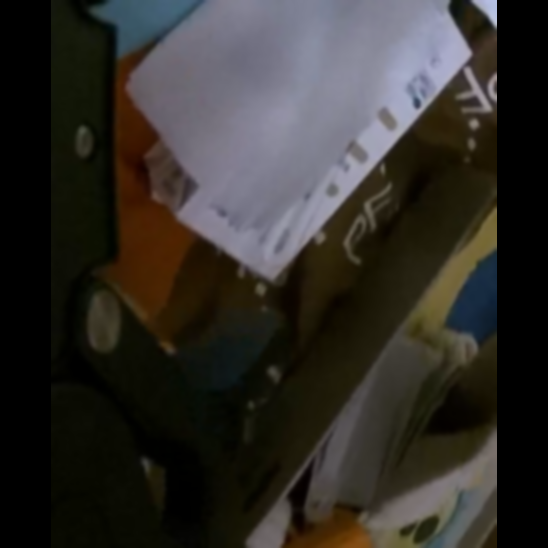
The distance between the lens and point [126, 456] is 6.9 cm.
